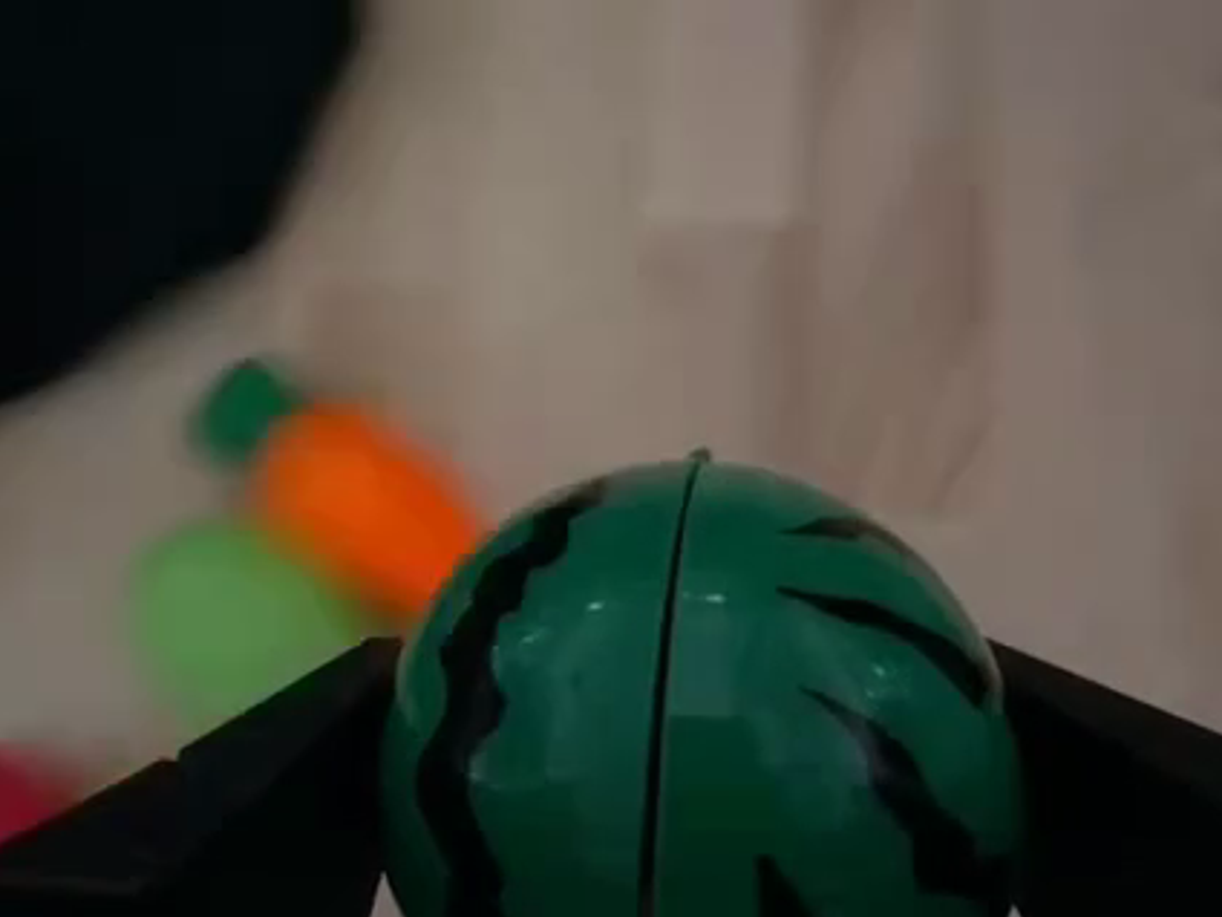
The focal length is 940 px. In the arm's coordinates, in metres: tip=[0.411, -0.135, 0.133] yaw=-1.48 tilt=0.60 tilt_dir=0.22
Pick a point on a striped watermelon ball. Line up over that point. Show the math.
Striped watermelon ball: at (698, 756)
Spot straight below the gripper: (683, 692)
Offset right in the picture ≈ 0.001 m
Offset up in the picture ≈ -0.007 m
Picture right, in the arm's axes = (cos(yaw), sin(yaw)) = (cos(-1.48), sin(-1.48)) = (0.091, -0.996)
Picture up, in the arm's axes = (-sin(yaw), cos(yaw)) = (0.996, 0.091)
Move = offset right · picture right + offset up · picture up = 0.001 · (0.091, -0.996) + (-0.007) · (0.996, 0.091) = (-0.007, -0.002) m
Target = tip + move = (0.411, -0.135) + (-0.007, -0.002) = (0.404, -0.137) m
Length of the move = √((-0.007)² + (-0.002)²) = 0.007 m
Lined up before the move (within 0.02 m)? 0.007 < 0.02, so yes
